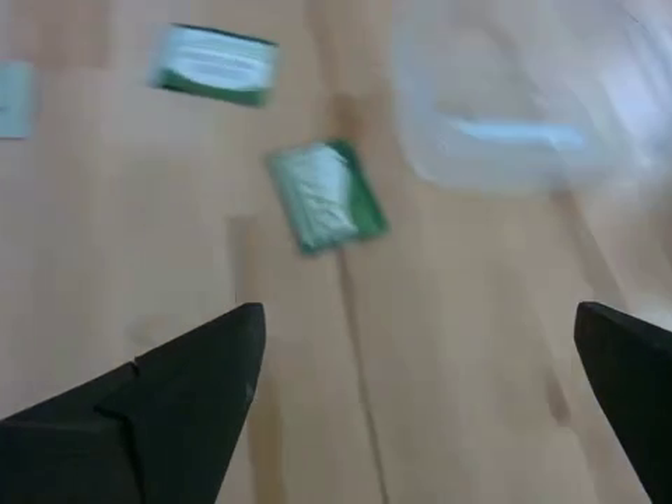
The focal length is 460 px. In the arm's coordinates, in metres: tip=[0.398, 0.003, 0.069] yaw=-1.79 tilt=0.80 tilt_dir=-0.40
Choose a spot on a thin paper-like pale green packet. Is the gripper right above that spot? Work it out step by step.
Thin paper-like pale green packet: pixel (216, 63)
Going straight down, the gripper lands at: (376, 382)
Error right in the image ≈ -0.082 m
Error up in the image ≈ 0.148 m
Image right, in the arm's axes = (cos(yaw), sin(yaw)) = (cos(-1.79), sin(-1.79)) = (-0.217, -0.976)
Image up, in the arm's axes = (-sin(yaw), cos(yaw)) = (0.976, -0.217)
Move = error right · image right + error up · image up = -0.082 · (-0.217, -0.976) + 0.148 · (0.976, -0.217) = (0.162, 0.048) m
New position = tip + move = (0.398, 0.003) + (0.162, 0.048) = (0.560, 0.051) m
Distance to move = √(0.162² + 0.048²) = 0.169 m
Lined up (within 0.02 m)? 0.169 ≥ 0.02, so no
